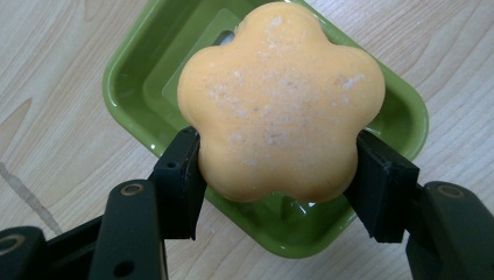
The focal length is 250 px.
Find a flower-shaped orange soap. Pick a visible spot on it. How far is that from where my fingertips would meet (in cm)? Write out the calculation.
Where the fingertips would meet: at (269, 144), depth ≈ 11.2 cm
Flower-shaped orange soap: at (282, 90), depth ≈ 7.0 cm
Ahead = object depth − fingertip depth = 7.0 − 11.2 = -4.2 cm
Right of the fingertips ≈ 0.0 cm
Down from the fingertips ≈ -1.6 cm
Distance = √(ahead² + right² + down²) = √((-4.2)² + 0.0² + (-1.6)²) = 4.5 cm
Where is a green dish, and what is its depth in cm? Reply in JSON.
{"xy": [294, 228], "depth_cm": 12.3}
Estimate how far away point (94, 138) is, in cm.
16.1
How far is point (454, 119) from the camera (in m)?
0.13
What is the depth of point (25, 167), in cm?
17.2
